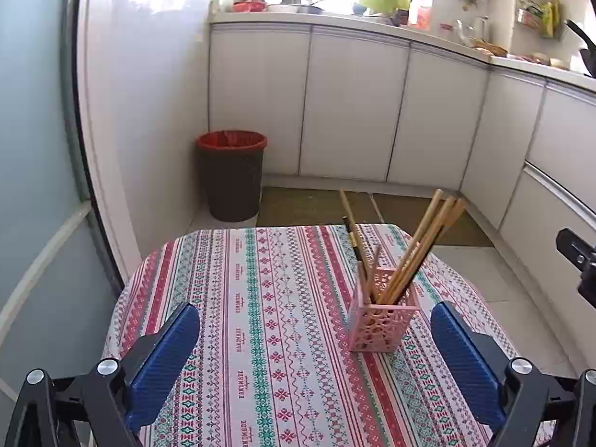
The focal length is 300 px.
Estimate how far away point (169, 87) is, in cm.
68.8
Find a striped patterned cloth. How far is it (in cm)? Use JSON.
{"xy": [280, 431], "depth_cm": 27.7}
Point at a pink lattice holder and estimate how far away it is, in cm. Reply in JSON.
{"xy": [376, 330], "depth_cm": 36.3}
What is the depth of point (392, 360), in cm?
37.6
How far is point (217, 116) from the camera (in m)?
1.13
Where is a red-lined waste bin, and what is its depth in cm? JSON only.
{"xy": [230, 154], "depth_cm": 93.3}
